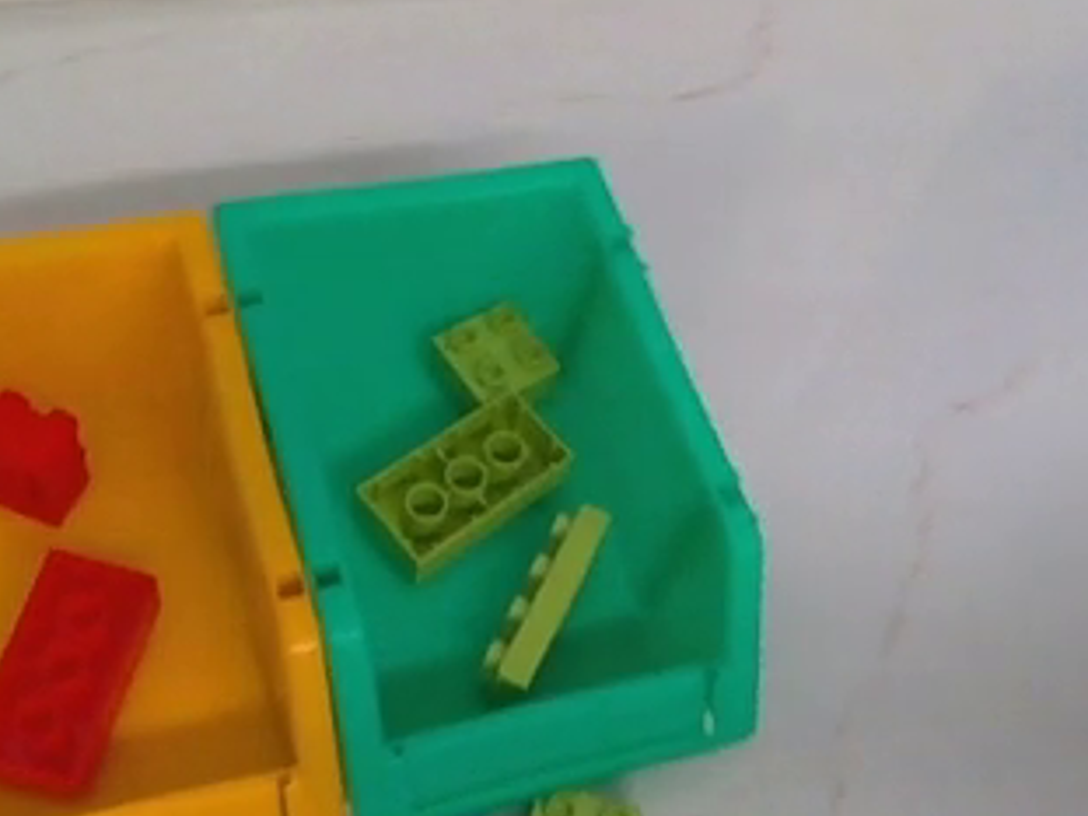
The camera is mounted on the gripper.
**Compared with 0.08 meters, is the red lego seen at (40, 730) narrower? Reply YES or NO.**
YES.

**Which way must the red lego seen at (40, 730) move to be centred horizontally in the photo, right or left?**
right

